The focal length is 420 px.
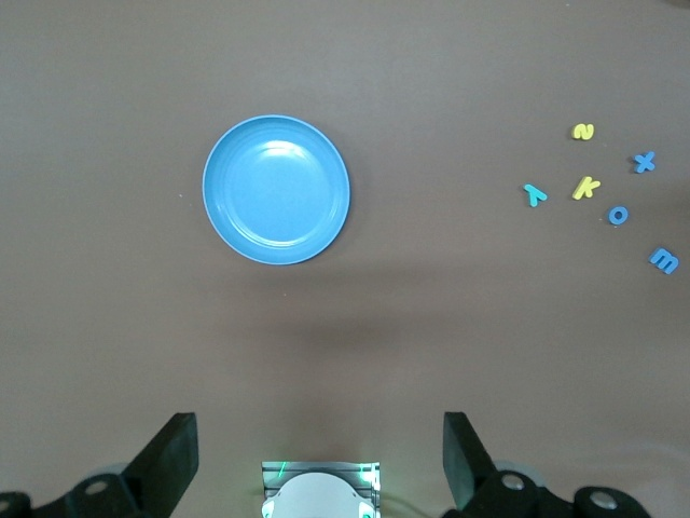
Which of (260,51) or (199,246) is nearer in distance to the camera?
(260,51)

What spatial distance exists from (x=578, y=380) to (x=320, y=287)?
418 mm

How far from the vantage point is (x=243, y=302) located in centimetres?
61.9

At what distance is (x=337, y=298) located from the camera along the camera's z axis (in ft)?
2.010

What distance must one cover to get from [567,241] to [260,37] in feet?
1.628

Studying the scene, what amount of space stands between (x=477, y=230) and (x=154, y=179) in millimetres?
455

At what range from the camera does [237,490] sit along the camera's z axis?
699mm

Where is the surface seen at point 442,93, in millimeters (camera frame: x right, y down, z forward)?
(123, -222, 541)

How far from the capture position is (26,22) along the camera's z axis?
0.535 m

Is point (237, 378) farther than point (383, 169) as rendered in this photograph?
Yes

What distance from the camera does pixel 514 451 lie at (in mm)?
666

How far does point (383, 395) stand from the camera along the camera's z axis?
0.649 m

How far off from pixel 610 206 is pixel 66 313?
2.652ft

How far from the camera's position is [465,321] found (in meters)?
0.616

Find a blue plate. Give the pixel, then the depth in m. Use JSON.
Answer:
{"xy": [277, 191], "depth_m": 0.570}

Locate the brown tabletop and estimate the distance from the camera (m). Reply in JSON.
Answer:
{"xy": [431, 345], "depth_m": 0.626}

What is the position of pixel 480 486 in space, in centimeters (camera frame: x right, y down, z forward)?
(3.5, 6.0, 11.1)

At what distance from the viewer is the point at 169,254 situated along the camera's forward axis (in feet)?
1.982
